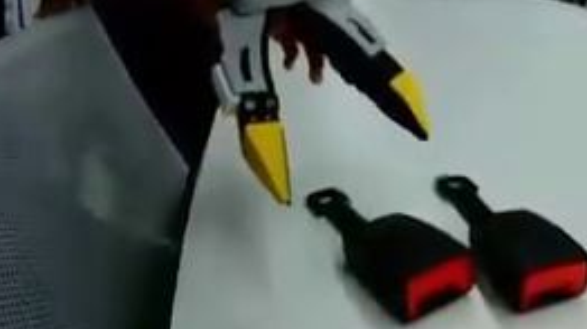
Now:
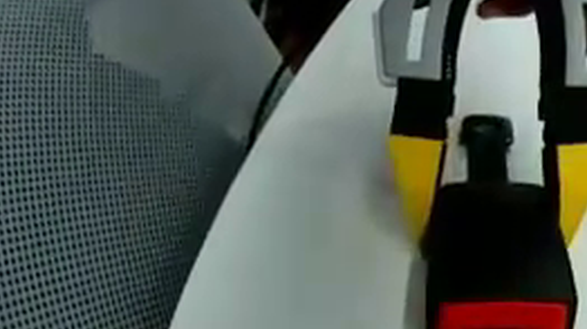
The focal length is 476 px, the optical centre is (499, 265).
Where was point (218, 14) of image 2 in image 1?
[137, 127]
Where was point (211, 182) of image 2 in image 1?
[159, 262]
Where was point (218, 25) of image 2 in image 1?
[138, 136]
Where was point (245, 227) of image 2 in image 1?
[204, 284]
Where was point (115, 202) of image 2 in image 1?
[100, 278]
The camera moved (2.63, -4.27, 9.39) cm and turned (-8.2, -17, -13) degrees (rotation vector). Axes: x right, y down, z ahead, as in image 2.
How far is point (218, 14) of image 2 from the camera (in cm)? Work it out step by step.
Match in image 1: (137, 127)
Lens distortion: too large to triangulate
Estimated depth ≈ 24.8 cm
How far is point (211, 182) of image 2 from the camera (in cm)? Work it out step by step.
Match in image 1: (159, 262)
Lens distortion: too large to triangulate
Estimated depth ≈ 24.2 cm
